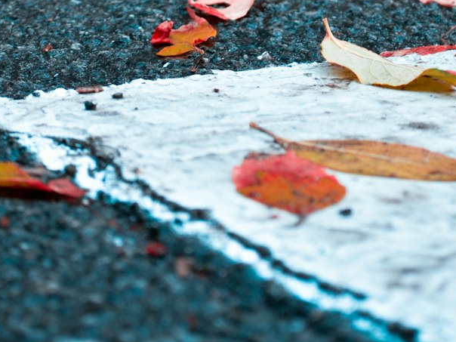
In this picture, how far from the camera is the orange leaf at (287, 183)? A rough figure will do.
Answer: That's 26 in.
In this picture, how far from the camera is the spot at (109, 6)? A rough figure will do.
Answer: That's 34 in.
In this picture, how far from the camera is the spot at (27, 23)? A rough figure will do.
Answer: That's 33 in.
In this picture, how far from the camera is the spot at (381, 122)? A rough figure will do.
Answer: That's 28 in.
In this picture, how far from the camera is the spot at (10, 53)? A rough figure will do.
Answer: That's 32 in.
